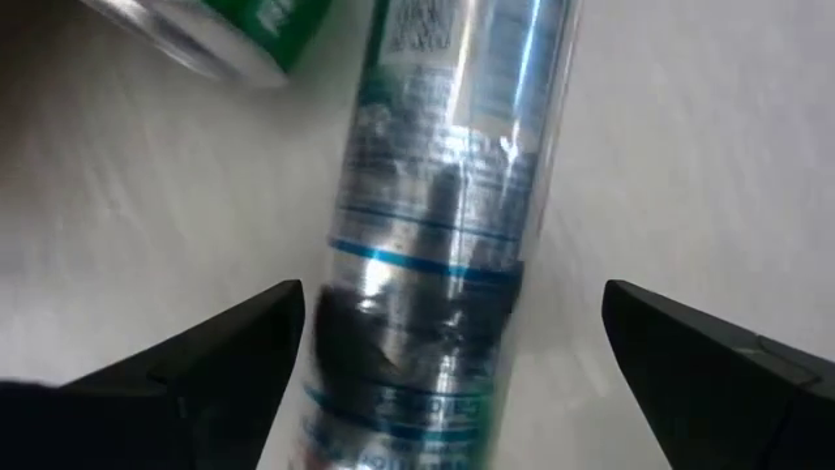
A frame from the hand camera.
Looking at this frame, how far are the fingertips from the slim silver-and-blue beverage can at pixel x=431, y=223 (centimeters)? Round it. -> approx. 3 centimeters
